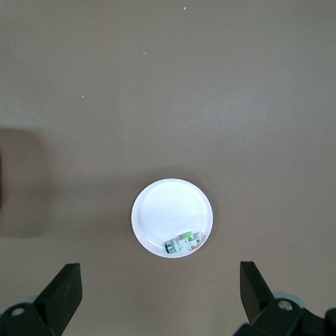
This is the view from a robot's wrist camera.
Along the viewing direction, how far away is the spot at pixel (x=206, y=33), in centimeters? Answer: approx. 57.9 centimeters
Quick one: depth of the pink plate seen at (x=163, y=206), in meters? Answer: approx. 0.625 meters
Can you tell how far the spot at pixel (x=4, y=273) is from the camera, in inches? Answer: approx. 26.1 inches
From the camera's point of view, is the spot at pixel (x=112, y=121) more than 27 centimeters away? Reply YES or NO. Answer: YES
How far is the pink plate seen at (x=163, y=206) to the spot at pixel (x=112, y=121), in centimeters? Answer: approx. 22.4 centimeters
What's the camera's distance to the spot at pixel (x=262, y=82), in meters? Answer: approx. 0.584 meters
